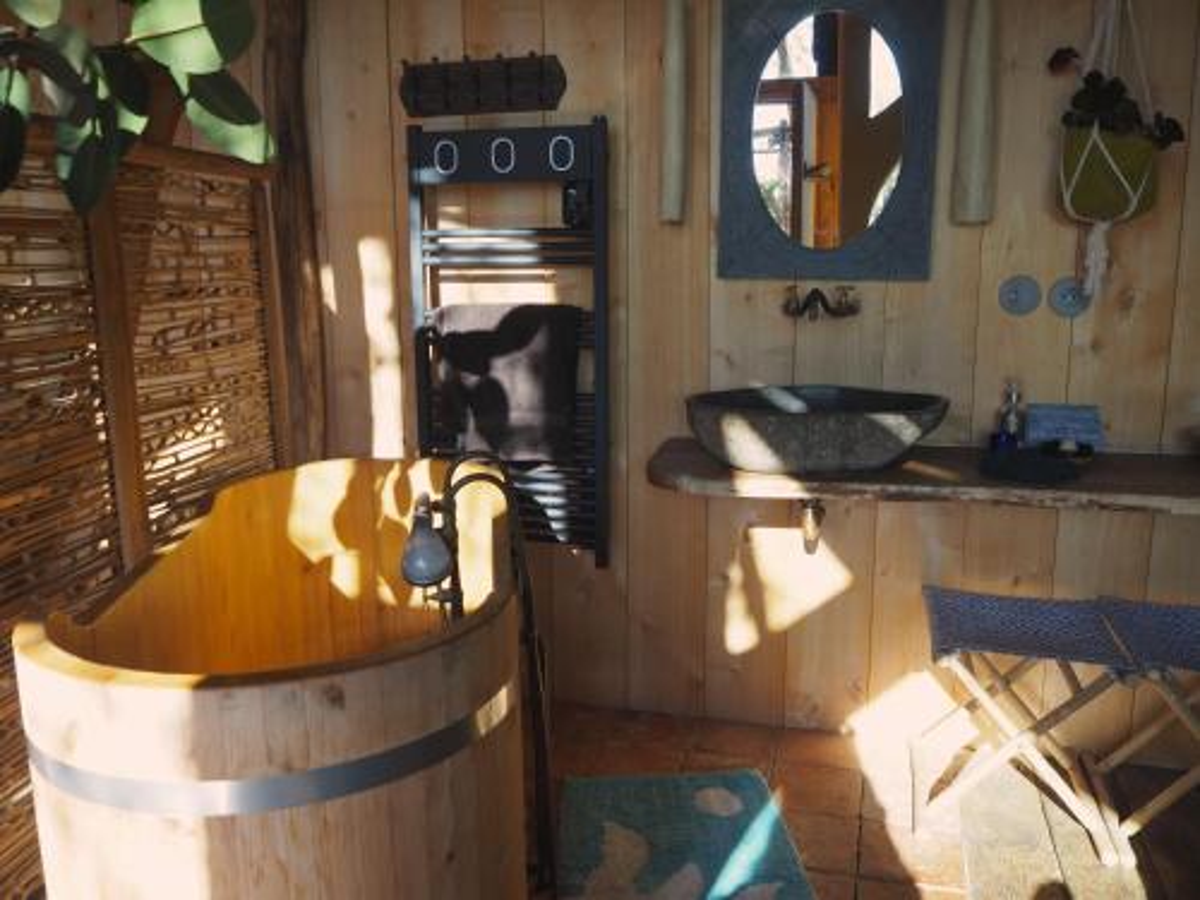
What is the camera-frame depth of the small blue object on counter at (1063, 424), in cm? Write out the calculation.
Edge pixels: (1022, 422), (1104, 428)
Actual span across the line of sight ~ 19.9 cm
Span in the image = sqrt((1104 - 1022)**2 + (428 - 422)**2) = 82 px
Focal length ~ 1060 px
Depth = focal length * actual span / span in the image = 1060 * 19.9 / 82 = 257.2 cm
